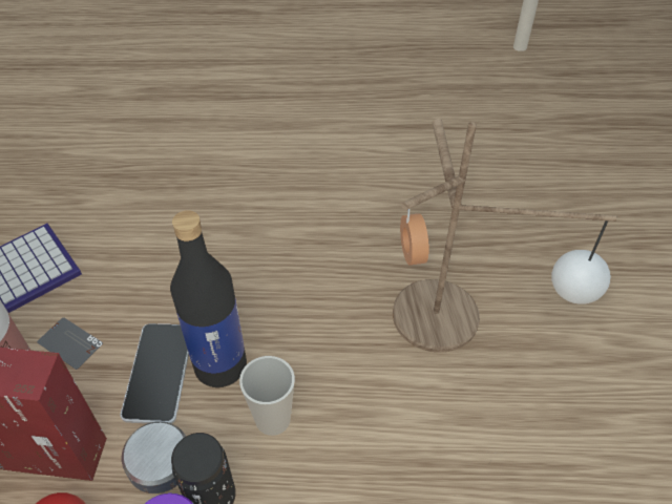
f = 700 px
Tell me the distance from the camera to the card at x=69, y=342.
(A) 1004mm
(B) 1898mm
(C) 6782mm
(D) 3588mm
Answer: A
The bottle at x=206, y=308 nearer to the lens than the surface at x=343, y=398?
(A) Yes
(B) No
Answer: A
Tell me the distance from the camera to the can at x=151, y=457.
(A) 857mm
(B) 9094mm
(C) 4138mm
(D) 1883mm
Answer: A
